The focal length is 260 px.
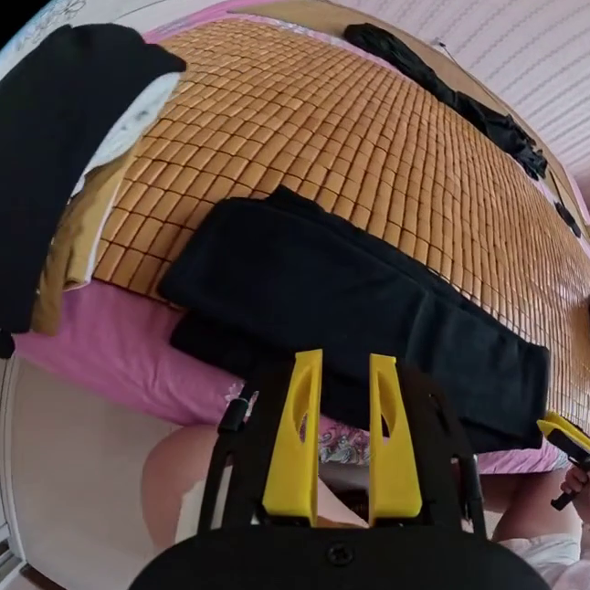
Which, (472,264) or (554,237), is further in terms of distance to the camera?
(554,237)

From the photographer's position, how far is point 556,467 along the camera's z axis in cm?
31.9

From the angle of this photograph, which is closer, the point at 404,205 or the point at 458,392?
the point at 458,392

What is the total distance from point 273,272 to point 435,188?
0.38 metres

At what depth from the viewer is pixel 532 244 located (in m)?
0.51

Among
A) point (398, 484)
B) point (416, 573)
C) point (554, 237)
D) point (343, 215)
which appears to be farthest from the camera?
point (554, 237)

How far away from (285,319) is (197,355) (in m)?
0.10

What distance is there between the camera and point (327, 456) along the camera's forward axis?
0.851 ft

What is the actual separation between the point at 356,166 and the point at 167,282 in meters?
0.33

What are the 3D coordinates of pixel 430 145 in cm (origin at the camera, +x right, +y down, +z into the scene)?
(28.2, -35.9, 49.2)

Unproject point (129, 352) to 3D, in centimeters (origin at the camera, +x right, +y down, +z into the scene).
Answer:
(-17.6, 4.9, 24.1)

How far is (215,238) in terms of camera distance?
272mm

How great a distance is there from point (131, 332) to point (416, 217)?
42.5cm

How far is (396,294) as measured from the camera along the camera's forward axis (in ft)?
0.94

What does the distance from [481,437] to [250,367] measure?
33.5 cm

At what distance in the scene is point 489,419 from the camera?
0.862 ft

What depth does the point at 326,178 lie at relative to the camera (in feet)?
1.19

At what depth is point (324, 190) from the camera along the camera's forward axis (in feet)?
1.15

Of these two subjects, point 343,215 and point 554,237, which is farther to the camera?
point 554,237

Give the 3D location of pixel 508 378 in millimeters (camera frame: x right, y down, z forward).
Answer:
(331, 117, 293)

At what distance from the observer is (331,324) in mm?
259

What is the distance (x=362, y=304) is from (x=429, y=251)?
0.586 ft

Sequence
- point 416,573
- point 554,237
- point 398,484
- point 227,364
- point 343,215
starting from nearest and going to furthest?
point 416,573
point 398,484
point 227,364
point 343,215
point 554,237
